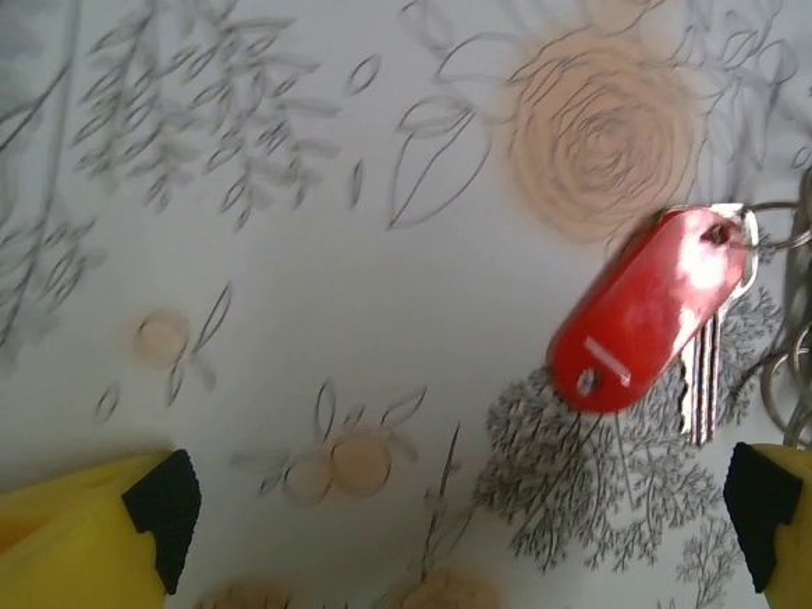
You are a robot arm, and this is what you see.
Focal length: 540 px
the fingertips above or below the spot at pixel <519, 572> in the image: above
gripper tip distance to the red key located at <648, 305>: 0.05 m
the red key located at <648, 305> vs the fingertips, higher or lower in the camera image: higher
